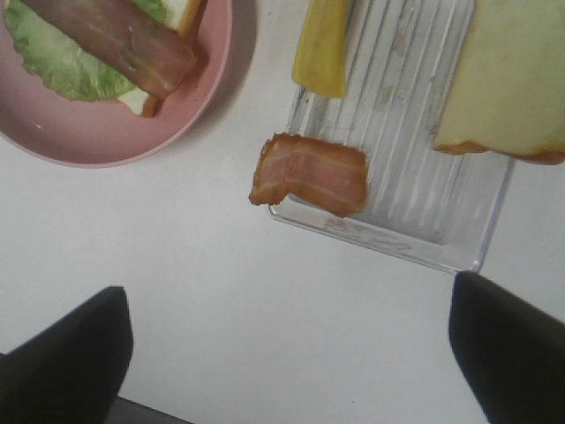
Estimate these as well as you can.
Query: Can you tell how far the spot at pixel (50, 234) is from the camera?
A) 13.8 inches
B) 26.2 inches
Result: A
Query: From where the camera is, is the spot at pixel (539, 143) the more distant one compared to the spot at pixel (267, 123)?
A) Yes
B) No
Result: B
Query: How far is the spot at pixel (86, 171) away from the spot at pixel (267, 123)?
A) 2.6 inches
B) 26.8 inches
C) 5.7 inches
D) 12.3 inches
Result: C
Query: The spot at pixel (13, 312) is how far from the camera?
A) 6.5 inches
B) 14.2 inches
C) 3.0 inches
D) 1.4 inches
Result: B
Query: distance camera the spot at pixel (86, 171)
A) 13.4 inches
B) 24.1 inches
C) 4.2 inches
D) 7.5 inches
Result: A
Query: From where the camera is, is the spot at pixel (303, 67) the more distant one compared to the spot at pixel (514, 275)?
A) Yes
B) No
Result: B
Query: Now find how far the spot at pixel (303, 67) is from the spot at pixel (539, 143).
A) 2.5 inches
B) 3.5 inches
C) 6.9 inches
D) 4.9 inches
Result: D
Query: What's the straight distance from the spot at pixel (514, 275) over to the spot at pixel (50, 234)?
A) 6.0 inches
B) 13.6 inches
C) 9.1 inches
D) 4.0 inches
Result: B
